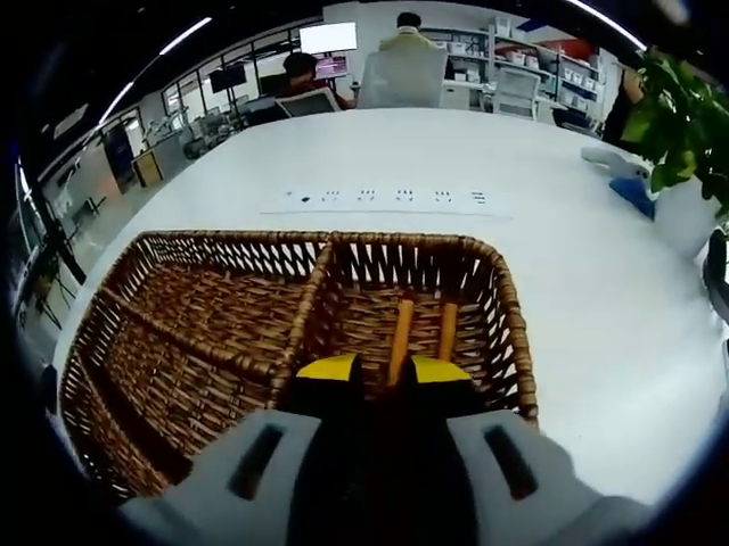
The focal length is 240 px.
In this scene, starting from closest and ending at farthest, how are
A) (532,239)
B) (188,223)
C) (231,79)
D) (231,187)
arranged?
1. (532,239)
2. (188,223)
3. (231,187)
4. (231,79)

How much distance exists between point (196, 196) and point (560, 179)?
646mm

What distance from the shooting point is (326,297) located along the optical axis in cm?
13.0

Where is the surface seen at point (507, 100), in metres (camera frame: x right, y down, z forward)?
(1.391, -1.647, 1.924)

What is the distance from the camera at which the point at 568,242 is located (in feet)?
0.639

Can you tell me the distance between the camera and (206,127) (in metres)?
3.726

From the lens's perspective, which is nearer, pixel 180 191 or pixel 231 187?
pixel 231 187

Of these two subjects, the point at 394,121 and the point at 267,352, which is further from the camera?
the point at 394,121

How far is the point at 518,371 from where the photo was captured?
7.3 cm

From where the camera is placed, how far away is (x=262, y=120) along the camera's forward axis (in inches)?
133.30

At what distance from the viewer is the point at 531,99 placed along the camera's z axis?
5.991 feet

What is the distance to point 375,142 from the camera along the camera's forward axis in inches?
16.65

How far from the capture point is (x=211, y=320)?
0.150 m

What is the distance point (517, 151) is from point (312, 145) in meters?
0.412

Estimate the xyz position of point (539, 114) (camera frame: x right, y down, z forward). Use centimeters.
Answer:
(188.0, -162.8, 198.3)

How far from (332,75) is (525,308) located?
2.985m

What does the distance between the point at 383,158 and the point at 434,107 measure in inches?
32.20

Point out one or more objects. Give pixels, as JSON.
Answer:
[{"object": "wicker tray", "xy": [205, 341]}]
